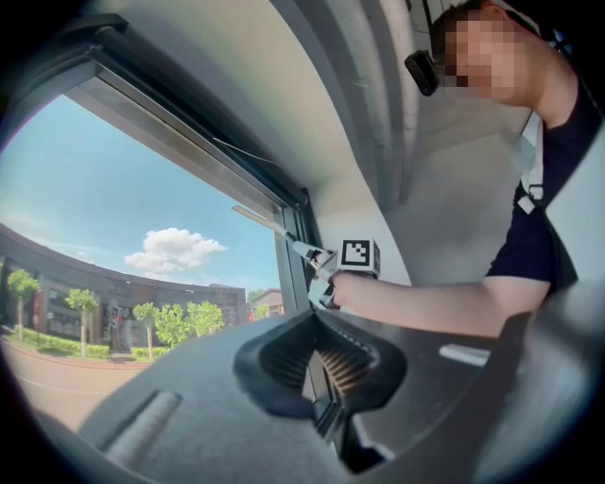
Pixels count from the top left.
how far is pixel (433, 282) from pixel (258, 162) in real life
A rough figure will do. 159cm
Of pixel (201, 131) and pixel (440, 255), which one is farther from the camera? Pixel (440, 255)
Please tell me whether pixel (433, 282) or pixel (258, 162) is farther from the camera. Pixel (433, 282)
I need to know which is nearer the camera, pixel (291, 113) or pixel (345, 134). Pixel (291, 113)
Say the depth of pixel (428, 253). A rough figure will do. 111cm
How far does pixel (291, 113) sit from pixel (201, 131)? A rough figure will do. 26cm
